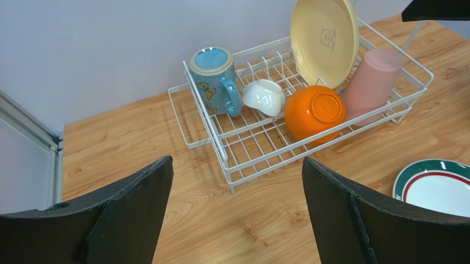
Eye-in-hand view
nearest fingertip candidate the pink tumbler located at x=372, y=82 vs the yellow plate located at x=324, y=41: The pink tumbler.
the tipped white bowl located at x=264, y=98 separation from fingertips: 32.6cm.
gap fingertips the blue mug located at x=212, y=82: 32.0cm.
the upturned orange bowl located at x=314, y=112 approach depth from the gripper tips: 21.1cm.
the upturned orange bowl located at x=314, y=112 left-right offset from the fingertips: Right 12.9cm.
